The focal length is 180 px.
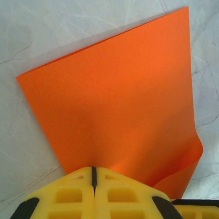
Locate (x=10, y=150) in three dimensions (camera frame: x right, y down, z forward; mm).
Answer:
(-41, 17, 70)

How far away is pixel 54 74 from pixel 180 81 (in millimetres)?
81

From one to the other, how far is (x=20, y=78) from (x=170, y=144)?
4.15 inches

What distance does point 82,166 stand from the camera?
9.1 centimetres

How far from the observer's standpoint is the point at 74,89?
0.078 m

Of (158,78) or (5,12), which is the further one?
(158,78)

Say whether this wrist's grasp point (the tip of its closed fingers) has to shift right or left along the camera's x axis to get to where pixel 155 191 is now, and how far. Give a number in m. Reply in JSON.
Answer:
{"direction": "right", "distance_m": 0.025}

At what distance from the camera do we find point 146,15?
0.091 m

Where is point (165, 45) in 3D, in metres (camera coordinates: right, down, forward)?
(0.031, -0.035, 0.102)

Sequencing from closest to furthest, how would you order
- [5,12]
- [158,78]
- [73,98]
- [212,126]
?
[5,12]
[73,98]
[158,78]
[212,126]

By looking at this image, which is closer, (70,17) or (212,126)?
(70,17)

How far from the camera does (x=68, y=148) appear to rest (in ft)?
0.276

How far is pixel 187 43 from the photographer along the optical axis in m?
0.112

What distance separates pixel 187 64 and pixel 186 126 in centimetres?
4.4

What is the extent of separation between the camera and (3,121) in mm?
66

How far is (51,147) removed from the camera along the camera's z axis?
0.080m

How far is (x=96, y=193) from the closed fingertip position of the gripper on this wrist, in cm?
2.7

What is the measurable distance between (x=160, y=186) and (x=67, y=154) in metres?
0.084

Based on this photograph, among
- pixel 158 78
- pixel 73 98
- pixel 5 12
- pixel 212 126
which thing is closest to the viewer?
pixel 5 12

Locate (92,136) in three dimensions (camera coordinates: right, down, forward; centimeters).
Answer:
(-0.8, 1.3, 9.0)

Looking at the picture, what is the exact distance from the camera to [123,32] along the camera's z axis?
86 mm

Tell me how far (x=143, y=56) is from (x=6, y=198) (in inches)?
3.70

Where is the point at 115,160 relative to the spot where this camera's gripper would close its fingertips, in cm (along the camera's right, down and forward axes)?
(1.1, -0.6, 1.0)

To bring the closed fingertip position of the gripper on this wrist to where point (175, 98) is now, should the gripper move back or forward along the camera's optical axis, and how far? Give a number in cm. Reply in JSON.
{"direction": "forward", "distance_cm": 2.6}

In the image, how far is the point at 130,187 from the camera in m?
0.071

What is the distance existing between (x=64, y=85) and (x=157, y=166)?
0.089 meters
